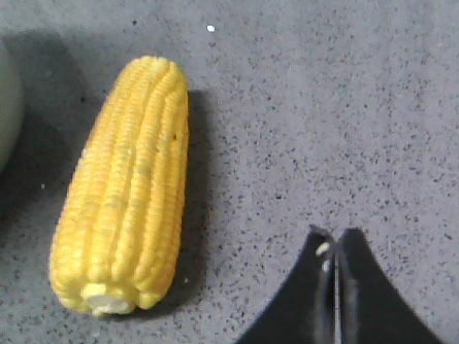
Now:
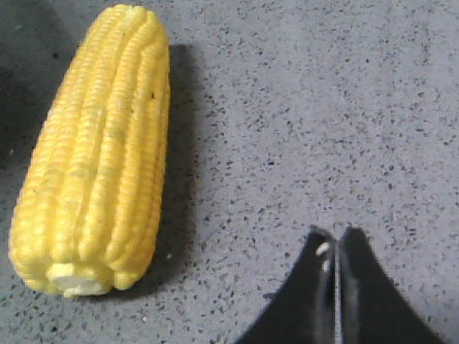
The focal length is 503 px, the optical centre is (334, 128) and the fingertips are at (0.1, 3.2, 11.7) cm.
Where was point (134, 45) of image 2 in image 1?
[159, 93]
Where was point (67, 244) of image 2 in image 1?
[102, 266]
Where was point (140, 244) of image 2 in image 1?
[163, 268]
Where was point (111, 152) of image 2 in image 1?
[140, 187]
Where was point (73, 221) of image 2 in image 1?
[108, 246]
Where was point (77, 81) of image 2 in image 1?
[110, 124]
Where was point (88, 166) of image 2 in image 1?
[121, 198]
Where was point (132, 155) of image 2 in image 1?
[157, 188]
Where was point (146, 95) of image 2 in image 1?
[170, 136]
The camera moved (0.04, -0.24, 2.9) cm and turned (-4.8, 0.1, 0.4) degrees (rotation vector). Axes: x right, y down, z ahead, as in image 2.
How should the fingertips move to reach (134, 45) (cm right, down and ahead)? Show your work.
Same point in image 1: (159, 93)
Lens distortion: small
Without the rotation = (159, 93) rotated by (4.8, -0.1, -0.4) degrees = (156, 52)
Shift in x = 156 - 134 = 22 px
Pixels from centre = 156 - 334 = -178 px
Depth = (focal length * move right - pixels from centre * move ahead) / shift = (503 * 0.04 - (-178) * 2.9) / 22 = (20.12 - (-516.2)) / 22 = 536.32 / 22 = 24.4 cm
Right of the camera = (x - centre x) * depth / focal length = (134 - 334) * 24.4 / 503 = -9.7 cm
Down from the camera = (y - centre y) * depth / focal length = (45 - 128) * 24.4 / 503 = -4.0 cm
Offset = (right, down, depth) - fingertips = (-9.7, -4.0, 24.4) - (0.1, 3.2, 11.7) = (-9.8, -7.2, 12.7) cm
Is that point where the fingertips would close? no
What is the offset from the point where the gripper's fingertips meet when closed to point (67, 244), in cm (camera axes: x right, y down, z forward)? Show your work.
Same point in image 1: (102, 266)
Lens distortion: small
Without the rotation = (102, 266) rotated by (4.8, -0.1, -0.4) degrees = (106, 223)
Shift in x = 106 - 67 = 39 px
Pixels from centre = 106 - 334 = -228 px
Depth = (focal length * move right - pixels from centre * move ahead) / shift = (503 * 0.04 - (-228) * 2.9) / 39 = (20.12 - (-661.2)) / 39 = 681.32 / 39 = 17.5 cm
Right of the camera = (x - centre x) * depth / focal length = (67 - 334) * 17.5 / 503 = -9.3 cm
Down from the camera = (y - centre y) * depth / focal length = (244 - 128) * 17.5 / 503 = 4.0 cm
Offset = (right, down, depth) - fingertips = (-9.3, 4.0, 17.5) - (0.1, 3.2, 11.7) = (-9.4, 0.8, 5.8) cm
Is that point where the fingertips would close? no
